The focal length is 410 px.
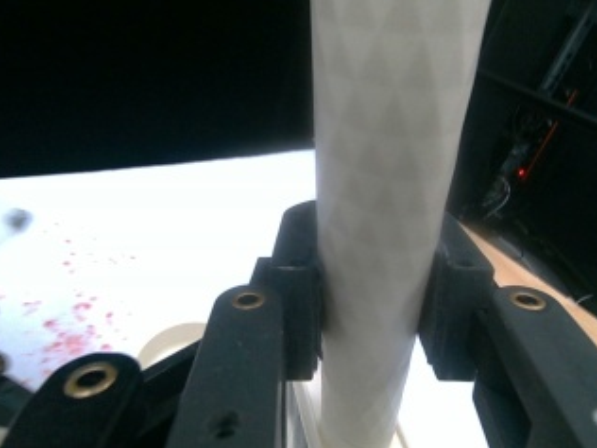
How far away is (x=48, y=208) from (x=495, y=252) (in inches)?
17.22

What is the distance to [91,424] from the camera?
0.170ft

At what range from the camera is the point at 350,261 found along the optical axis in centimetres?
7.5

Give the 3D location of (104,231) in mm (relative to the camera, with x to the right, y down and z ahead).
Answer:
(-145, 6, 321)

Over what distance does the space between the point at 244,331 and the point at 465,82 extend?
0.051m

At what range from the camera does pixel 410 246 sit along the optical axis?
0.072 m

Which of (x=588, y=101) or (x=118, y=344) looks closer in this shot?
(x=118, y=344)

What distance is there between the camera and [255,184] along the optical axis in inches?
16.80

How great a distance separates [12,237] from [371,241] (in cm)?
11.8

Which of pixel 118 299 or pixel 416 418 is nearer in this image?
pixel 416 418

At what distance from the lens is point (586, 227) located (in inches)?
57.39

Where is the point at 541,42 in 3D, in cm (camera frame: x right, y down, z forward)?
(72.6, -54.3, 116.7)

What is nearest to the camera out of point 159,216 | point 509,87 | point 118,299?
point 118,299

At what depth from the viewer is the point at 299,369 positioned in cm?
8.3

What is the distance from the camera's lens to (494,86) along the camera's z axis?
105.1 centimetres

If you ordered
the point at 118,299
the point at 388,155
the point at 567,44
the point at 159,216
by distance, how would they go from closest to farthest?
the point at 388,155
the point at 118,299
the point at 159,216
the point at 567,44

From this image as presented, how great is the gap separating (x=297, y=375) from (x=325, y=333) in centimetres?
1.1

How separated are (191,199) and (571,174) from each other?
162.6 cm

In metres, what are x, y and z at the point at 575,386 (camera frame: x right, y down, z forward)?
(0.036, 0.021, 0.050)

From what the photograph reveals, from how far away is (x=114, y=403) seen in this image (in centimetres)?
5.5

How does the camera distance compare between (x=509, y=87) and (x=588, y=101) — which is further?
(x=588, y=101)

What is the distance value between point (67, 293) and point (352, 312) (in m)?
0.241

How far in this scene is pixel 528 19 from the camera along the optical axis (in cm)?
109.8
